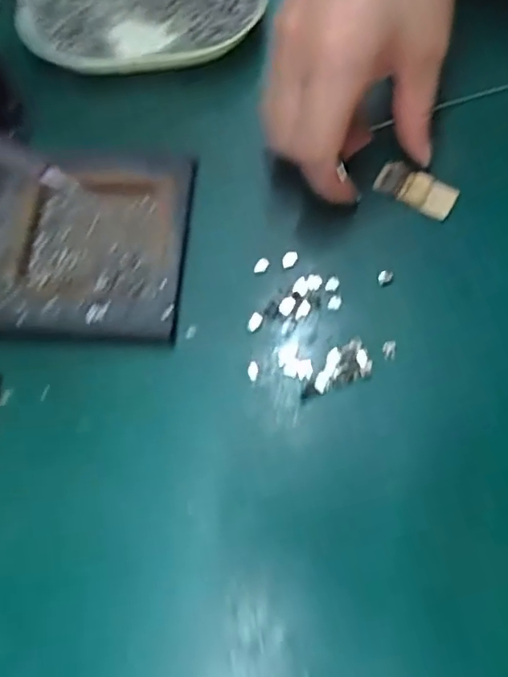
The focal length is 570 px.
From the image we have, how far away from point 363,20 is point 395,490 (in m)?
0.205

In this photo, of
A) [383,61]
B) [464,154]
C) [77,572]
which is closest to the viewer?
[383,61]

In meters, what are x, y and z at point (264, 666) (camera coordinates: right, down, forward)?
(0.005, 0.141, 0.253)

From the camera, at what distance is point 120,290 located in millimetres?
273

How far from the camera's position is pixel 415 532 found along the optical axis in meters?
0.264

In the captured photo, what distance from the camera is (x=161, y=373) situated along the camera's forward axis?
265 millimetres

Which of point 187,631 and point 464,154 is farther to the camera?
point 464,154

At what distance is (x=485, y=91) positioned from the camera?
1.005ft

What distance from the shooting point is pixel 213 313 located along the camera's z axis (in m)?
0.265

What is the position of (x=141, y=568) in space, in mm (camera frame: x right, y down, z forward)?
(-51, 105, 268)

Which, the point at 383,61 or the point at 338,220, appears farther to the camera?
the point at 338,220

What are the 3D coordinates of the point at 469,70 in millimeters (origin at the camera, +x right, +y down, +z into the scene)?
(121, -150, 310)

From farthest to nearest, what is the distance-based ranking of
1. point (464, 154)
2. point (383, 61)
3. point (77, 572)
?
point (464, 154) → point (77, 572) → point (383, 61)

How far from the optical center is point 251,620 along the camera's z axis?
0.856ft

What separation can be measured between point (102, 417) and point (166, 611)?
91 mm

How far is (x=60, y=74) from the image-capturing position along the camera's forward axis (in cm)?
31.3

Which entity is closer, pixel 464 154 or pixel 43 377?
pixel 43 377

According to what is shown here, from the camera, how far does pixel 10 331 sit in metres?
0.260

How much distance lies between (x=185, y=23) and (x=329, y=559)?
30.3 cm

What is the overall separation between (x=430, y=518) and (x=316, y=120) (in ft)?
0.611

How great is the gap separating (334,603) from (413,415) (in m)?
0.091

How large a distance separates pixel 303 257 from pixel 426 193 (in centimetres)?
7.1

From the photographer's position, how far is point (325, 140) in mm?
246
